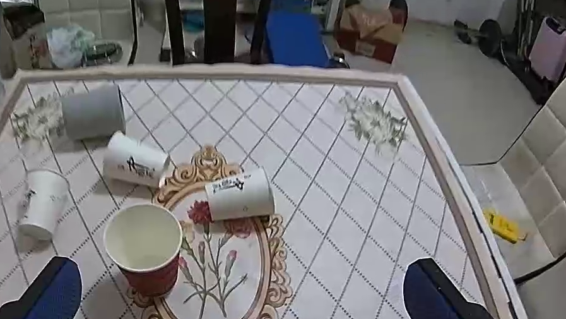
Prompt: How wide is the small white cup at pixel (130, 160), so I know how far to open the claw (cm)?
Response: 5.9 cm

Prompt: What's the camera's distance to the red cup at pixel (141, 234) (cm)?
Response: 42.5 cm

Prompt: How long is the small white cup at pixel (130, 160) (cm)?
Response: 9.6 cm

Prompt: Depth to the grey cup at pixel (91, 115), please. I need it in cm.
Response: 60.8 cm

